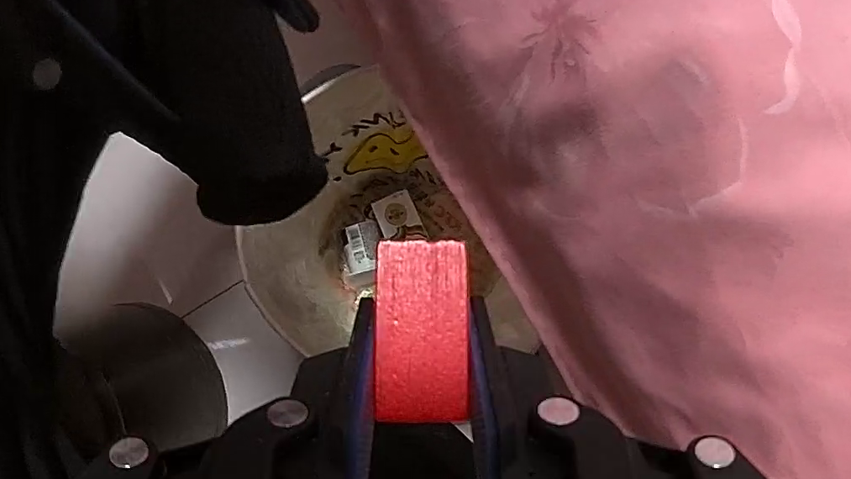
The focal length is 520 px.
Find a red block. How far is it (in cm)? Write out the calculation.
Pixel: (422, 362)
Opposite edges: (422, 240), (422, 423)
Apparent size = 423 - 240 = 183 px
True size ~ 3.8 cm
Depth = focal length * true size / apparent size = 520 * 3.8 / 183 = 10.8 cm
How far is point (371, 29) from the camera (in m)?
0.24
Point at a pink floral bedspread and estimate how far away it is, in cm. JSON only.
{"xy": [772, 161], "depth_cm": 12.7}
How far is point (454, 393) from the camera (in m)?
0.10
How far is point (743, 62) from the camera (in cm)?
12.7
